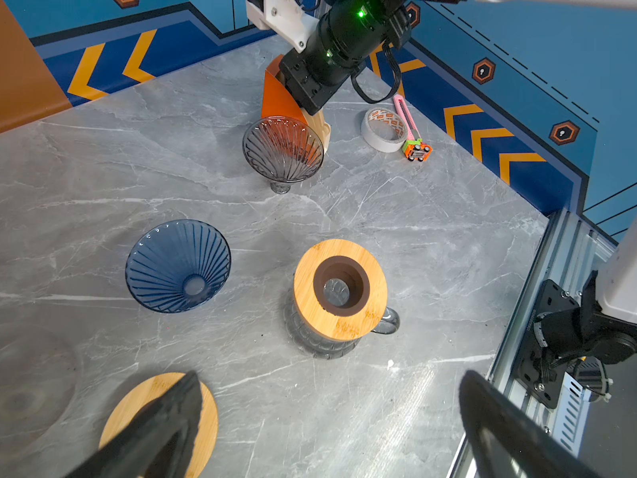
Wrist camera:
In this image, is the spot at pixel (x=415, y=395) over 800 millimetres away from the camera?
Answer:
No.
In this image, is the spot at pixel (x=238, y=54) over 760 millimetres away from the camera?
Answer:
No.
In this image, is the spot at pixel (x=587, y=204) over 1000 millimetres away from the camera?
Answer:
No.
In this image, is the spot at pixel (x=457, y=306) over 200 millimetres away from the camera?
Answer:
Yes.
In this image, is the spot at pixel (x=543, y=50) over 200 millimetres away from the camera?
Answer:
Yes.
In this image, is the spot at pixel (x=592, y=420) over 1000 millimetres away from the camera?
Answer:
No.
